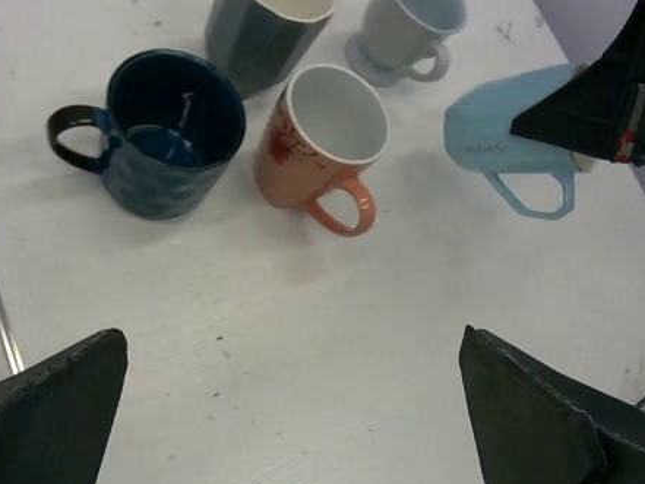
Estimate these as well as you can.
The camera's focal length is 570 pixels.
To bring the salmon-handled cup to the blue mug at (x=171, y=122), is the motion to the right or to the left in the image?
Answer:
left
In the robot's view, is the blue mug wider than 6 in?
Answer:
no
